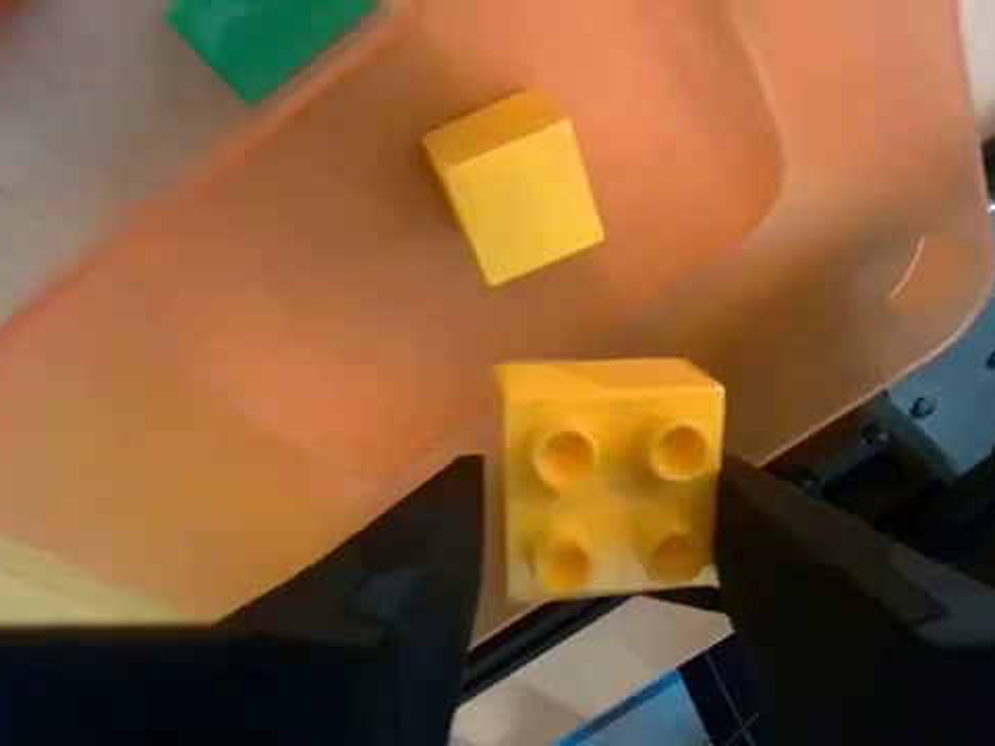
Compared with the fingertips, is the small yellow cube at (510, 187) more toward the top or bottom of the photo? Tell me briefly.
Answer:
The small yellow cube at (510, 187) is nearer the top of the photo than the fingertips.
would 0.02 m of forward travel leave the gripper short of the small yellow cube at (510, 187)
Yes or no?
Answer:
yes
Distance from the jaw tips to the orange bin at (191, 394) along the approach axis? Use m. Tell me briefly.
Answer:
0.079 m ahead.
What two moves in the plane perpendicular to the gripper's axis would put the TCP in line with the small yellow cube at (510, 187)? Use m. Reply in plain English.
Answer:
0.018 m left and 0.043 m up in the gripper's own frame.
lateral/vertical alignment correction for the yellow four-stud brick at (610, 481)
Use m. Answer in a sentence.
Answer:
0.002 m left and 0.009 m up should do it.
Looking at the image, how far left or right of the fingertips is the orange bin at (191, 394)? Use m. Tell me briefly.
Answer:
Approximately 0.111 m left.
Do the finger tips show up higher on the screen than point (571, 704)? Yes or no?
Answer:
Yes.
